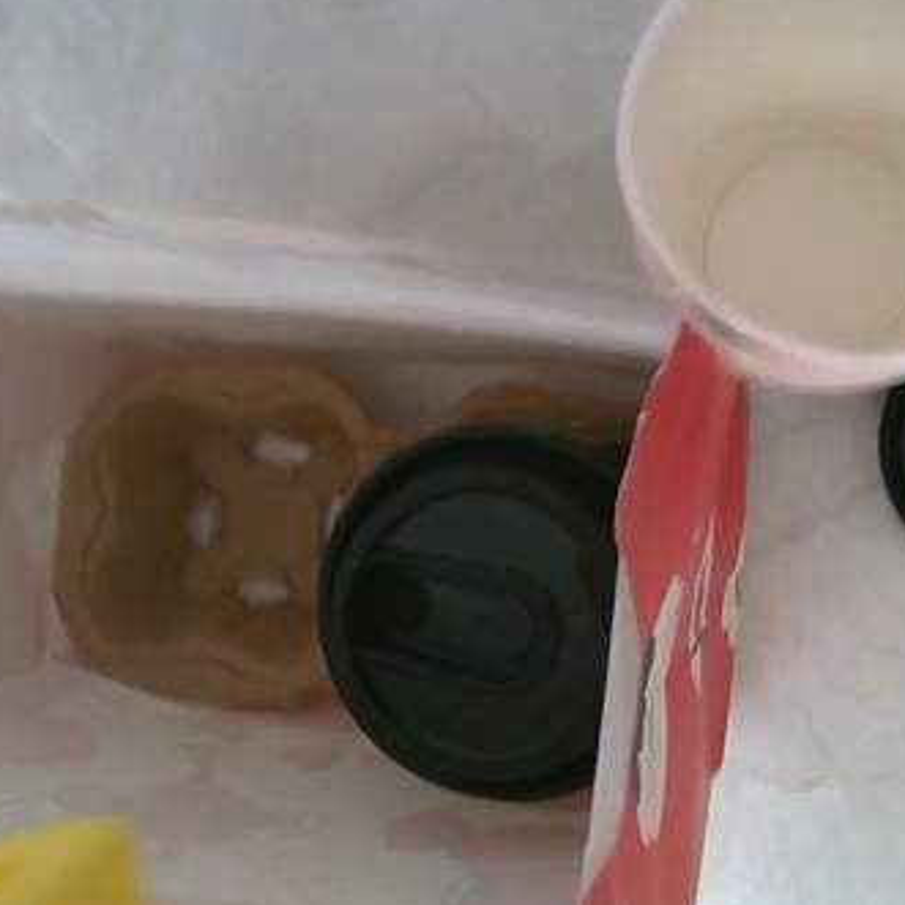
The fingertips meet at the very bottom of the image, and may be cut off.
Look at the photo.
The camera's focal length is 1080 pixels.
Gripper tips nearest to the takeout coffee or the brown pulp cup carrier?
the takeout coffee
